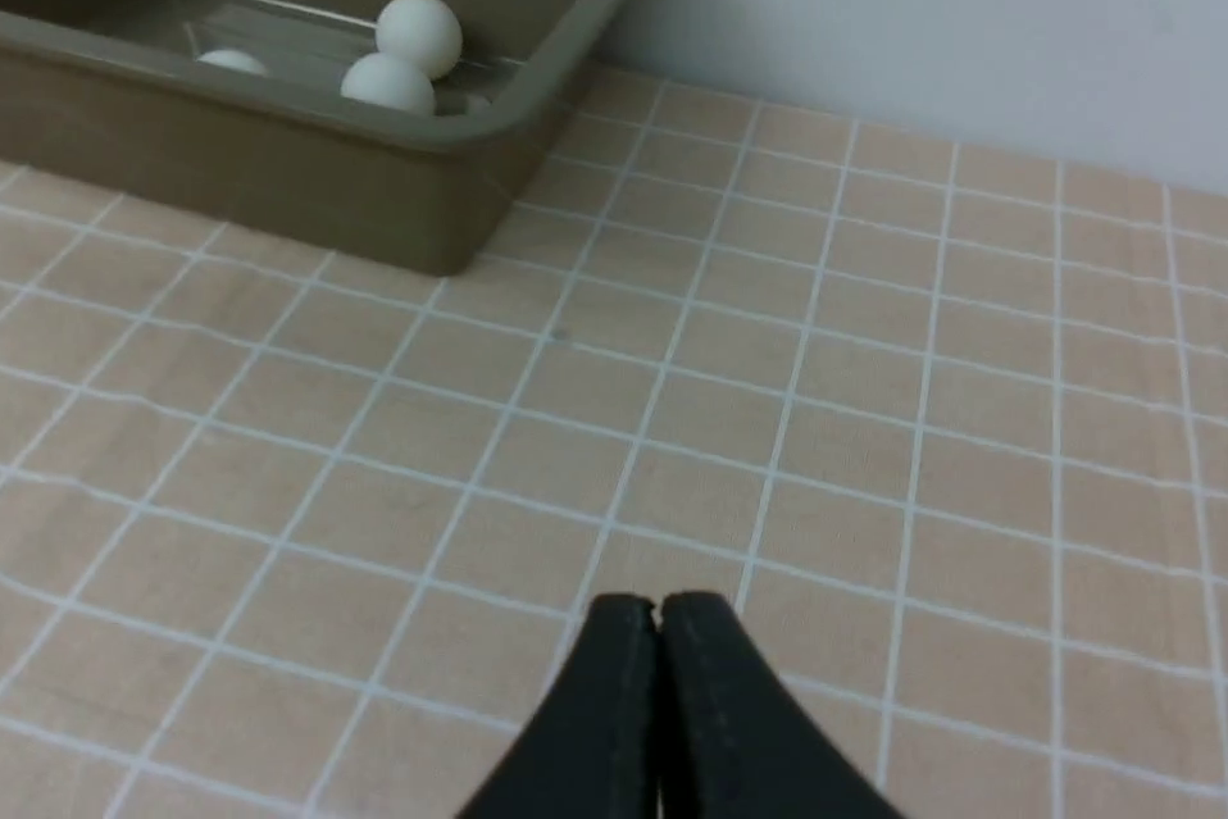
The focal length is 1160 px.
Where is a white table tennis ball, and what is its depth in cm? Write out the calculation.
Pixel: (421, 35)
Opposite edges: (382, 10), (461, 53)
Size in pixels = √((461 − 382)² + (53 − 10)²) = 90 px
True size ≈ 4.1 cm
Distance from the camera = focal length × true size / size in pixels = 1160 × 4.1 / 90 = 52.8 cm
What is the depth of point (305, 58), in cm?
57.8
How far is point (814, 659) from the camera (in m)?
0.350
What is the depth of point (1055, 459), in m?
0.418
